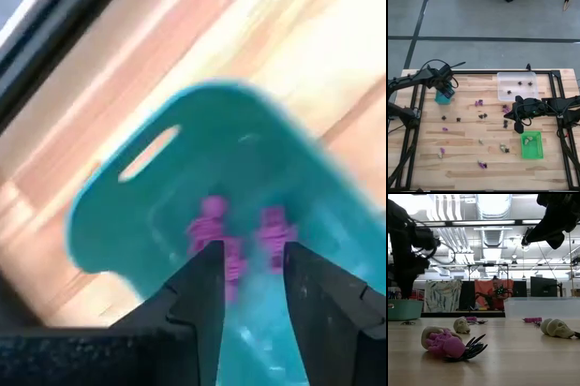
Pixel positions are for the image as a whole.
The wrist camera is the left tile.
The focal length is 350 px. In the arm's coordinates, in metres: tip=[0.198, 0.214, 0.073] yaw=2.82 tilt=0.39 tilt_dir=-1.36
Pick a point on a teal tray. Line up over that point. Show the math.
Teal tray: pixel (328, 247)
Where the gripper would land: (271, 232)
Error right in the picture: about 0.028 m
Error up in the picture: about -0.008 m
Picture right, in the arm's axes = (cos(yaw), sin(yaw)) = (cos(2.82), sin(2.82)) = (-0.949, 0.316)
Picture up, in the arm's axes = (-sin(yaw), cos(yaw)) = (-0.316, -0.949)
Move = error right * picture right + error up * picture up = 0.028 * (-0.949, 0.316) + (-0.008) * (-0.316, -0.949) = (-0.024, 0.016) m
Goal = tip + move = (0.198, 0.214) + (-0.024, 0.016) = (0.174, 0.230) m
Length of the move = sqrt((-0.024)^2 + 0.016^2) = 0.029 m
Lined up before the move (within 0.02 m)? 0.029 >= 0.02, so no
